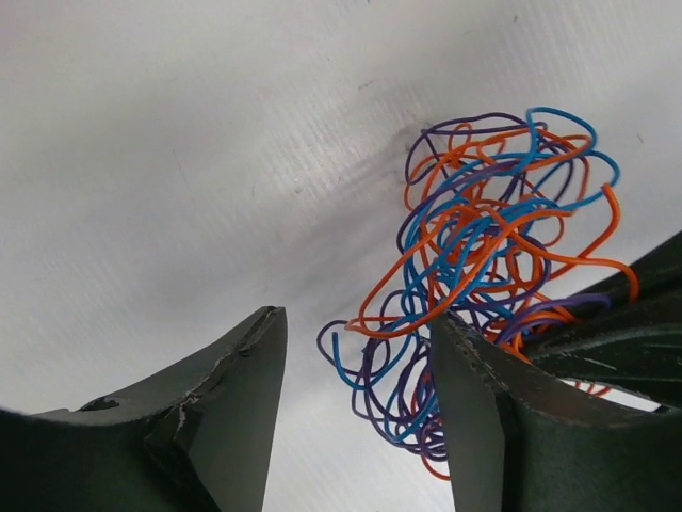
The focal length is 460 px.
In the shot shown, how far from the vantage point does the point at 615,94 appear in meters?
0.255

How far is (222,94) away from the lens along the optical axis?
0.706 feet

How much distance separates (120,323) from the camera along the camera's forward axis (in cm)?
22.3

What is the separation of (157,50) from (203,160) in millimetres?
50

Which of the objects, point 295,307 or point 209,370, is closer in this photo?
point 209,370

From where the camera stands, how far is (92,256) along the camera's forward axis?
216 millimetres

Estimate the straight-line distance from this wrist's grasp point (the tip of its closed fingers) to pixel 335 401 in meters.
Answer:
0.119

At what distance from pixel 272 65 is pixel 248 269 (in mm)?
96

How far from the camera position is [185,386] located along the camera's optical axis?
85mm

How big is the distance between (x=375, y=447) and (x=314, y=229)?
129mm

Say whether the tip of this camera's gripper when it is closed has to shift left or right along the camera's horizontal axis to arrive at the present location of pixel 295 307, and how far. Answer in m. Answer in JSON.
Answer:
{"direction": "left", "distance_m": 0.027}

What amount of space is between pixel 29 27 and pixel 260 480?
201 mm

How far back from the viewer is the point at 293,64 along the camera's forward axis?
0.219m

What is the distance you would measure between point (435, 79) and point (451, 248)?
0.121m

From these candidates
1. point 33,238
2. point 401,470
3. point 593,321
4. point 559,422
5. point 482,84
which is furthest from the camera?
point 401,470

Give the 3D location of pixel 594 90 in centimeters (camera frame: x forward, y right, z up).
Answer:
(25.2, 14.0, 9.2)

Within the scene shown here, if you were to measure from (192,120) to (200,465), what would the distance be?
0.177 meters

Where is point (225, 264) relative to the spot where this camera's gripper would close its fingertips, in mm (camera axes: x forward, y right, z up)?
(79, -60, 15)

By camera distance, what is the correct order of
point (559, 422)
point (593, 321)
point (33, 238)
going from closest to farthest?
point (559, 422) < point (593, 321) < point (33, 238)

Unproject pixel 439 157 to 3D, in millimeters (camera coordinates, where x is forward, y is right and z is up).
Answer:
(239, 50, 51)

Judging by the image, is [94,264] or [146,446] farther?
[94,264]

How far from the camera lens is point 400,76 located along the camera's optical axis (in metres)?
0.230

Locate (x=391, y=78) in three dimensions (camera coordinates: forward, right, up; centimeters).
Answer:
(22.9, 2.5, 8.7)

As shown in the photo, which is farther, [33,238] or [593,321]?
[33,238]

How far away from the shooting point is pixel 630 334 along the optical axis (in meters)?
0.132

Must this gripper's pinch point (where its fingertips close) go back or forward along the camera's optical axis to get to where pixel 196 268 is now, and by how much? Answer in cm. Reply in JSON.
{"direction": "forward", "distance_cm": 7.7}

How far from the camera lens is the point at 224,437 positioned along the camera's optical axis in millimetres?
83
